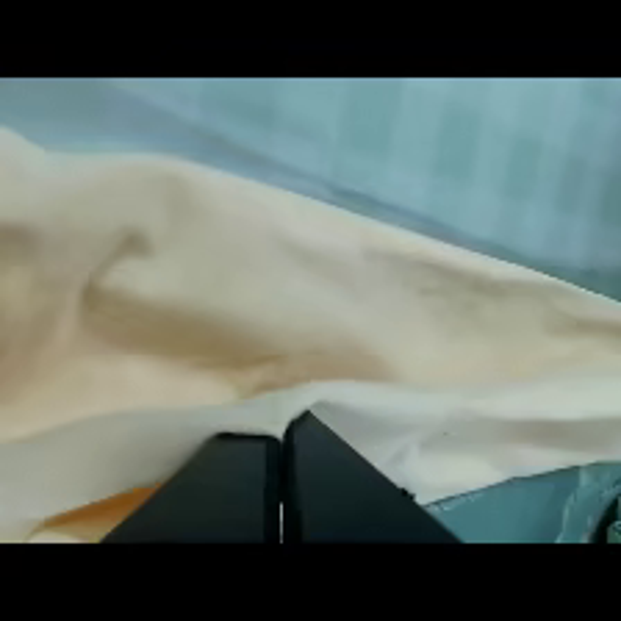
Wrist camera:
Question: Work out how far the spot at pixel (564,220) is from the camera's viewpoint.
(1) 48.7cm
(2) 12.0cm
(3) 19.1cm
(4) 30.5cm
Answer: 1

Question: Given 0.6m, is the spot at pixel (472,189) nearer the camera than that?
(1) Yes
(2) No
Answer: 1

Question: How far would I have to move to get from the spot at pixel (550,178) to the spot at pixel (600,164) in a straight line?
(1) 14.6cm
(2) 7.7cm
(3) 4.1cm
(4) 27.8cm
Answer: 2

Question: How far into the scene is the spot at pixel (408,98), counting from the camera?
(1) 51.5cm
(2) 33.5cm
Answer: 2

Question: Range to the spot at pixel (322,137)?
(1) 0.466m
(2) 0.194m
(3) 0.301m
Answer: 3

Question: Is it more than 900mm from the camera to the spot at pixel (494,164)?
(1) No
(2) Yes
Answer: 1

